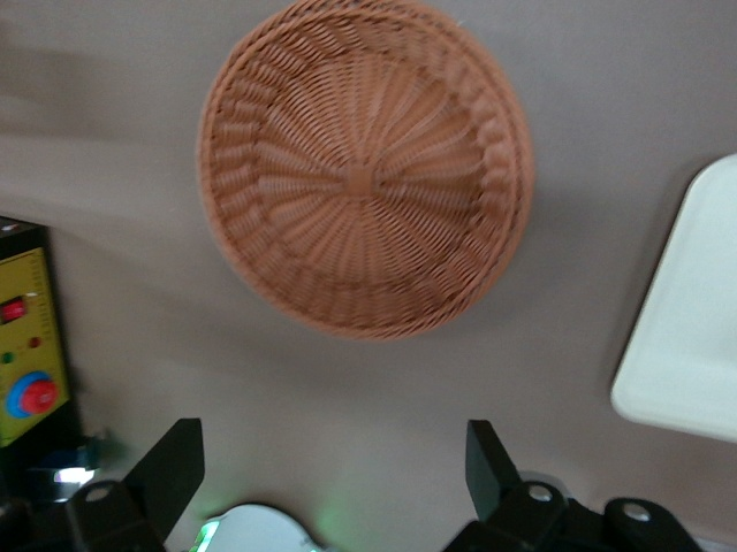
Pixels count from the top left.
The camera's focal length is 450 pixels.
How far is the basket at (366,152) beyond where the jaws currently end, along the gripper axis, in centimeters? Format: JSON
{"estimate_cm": 27.4}
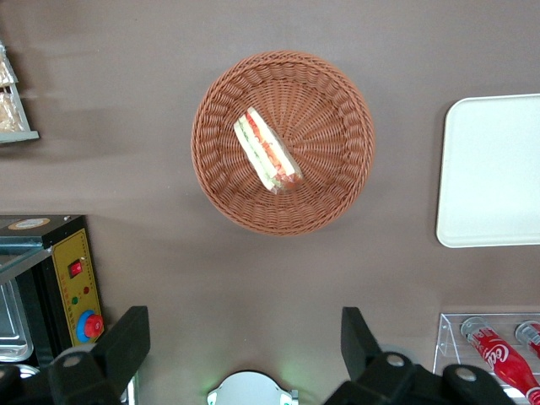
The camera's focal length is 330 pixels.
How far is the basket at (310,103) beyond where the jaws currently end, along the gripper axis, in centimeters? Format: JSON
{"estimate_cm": 41.1}
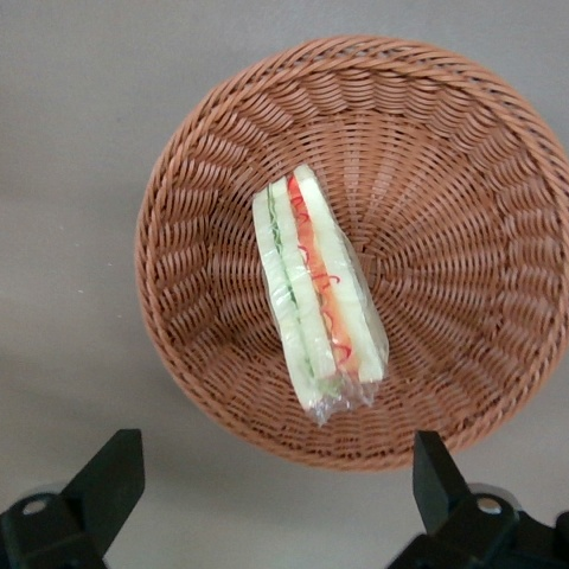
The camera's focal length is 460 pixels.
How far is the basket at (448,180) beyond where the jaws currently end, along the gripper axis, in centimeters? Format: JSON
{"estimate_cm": 17.2}
